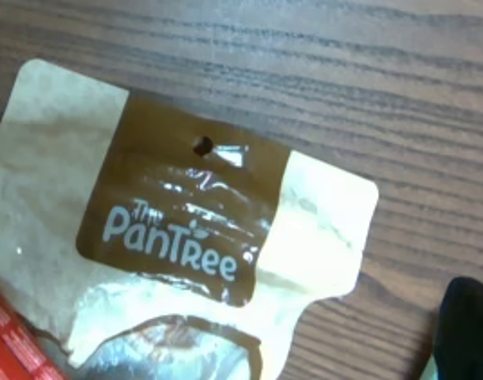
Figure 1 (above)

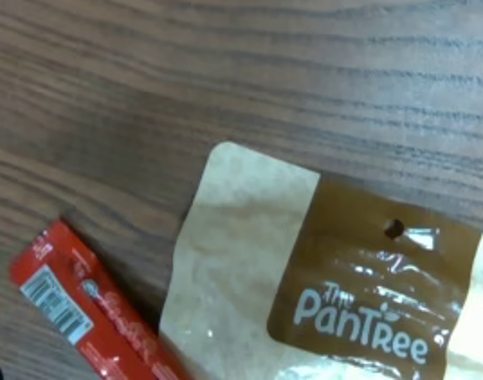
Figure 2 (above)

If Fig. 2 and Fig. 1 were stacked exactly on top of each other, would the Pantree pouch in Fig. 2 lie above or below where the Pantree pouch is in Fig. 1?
Below.
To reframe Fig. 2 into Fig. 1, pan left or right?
Right.
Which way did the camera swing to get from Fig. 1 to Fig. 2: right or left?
Left.
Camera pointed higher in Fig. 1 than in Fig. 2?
No.
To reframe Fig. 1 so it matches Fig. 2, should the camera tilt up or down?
Up.
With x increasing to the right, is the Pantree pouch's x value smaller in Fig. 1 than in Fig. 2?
Yes.
